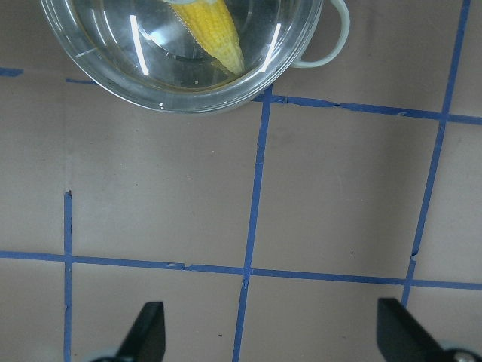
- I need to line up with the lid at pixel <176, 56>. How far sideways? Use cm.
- 8.9 cm left
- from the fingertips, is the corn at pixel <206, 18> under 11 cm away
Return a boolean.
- false
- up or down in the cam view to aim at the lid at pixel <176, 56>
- up
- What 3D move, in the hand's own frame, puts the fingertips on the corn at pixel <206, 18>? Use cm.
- 4.7 cm left, 19.8 cm up and 19.3 cm forward
